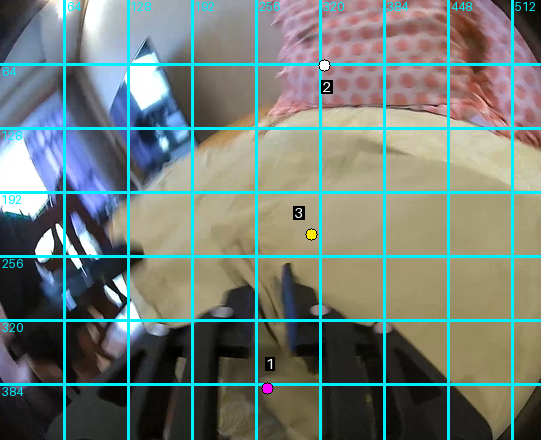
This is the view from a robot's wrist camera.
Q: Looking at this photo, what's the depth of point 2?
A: approx. 12.6 inches
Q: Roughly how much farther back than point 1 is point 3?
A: approx. 2.6 inches
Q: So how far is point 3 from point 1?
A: approx. 4.0 inches
